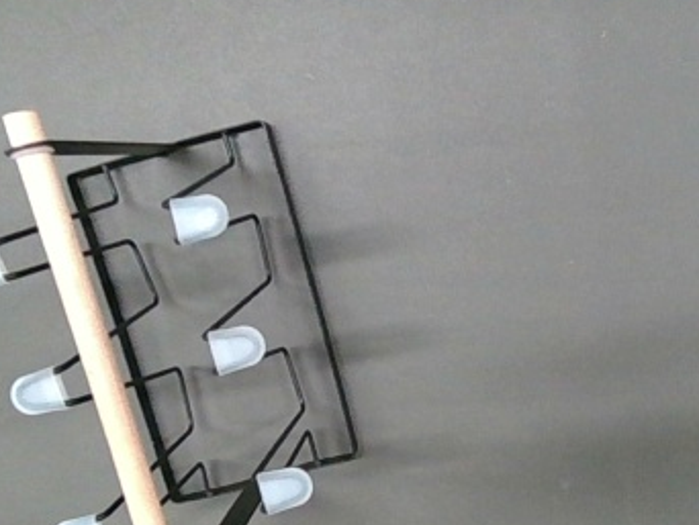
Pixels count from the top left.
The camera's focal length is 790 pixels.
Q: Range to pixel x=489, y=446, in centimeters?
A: 51.6 cm
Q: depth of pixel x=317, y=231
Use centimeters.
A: 51.6 cm
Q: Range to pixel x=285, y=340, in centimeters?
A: 52.7 cm
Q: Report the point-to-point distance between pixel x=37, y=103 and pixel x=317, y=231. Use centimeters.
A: 19.1 cm
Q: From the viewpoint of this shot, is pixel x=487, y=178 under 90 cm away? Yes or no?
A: yes
